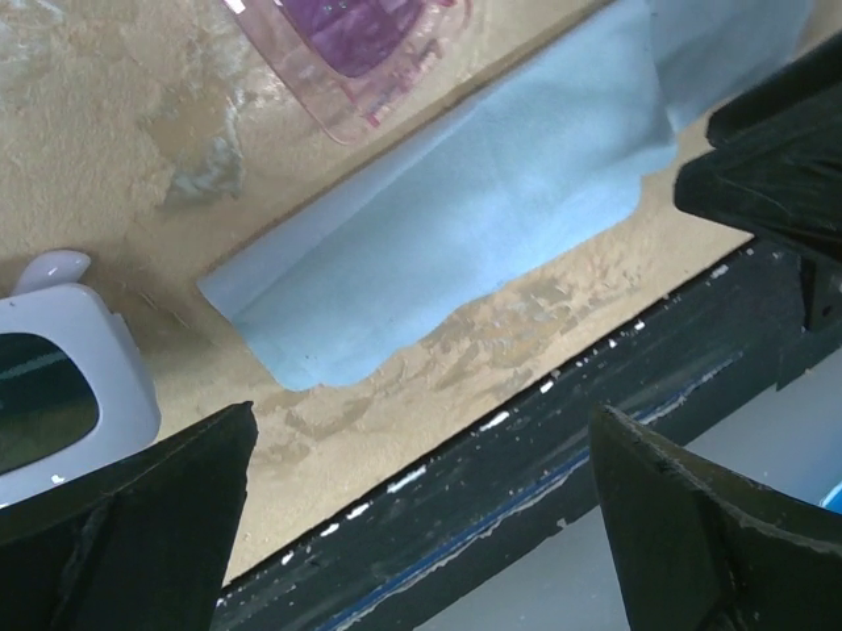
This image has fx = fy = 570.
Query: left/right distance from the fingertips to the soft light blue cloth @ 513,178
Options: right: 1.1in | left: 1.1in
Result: right: 1.1in
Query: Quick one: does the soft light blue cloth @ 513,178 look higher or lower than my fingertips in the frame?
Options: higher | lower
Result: higher
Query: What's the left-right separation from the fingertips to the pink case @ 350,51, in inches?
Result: left: 0.6in
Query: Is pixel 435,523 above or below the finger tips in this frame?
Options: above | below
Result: below
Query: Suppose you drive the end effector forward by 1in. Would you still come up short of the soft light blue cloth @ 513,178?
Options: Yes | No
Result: Yes
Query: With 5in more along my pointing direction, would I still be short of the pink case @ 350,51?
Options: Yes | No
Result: No
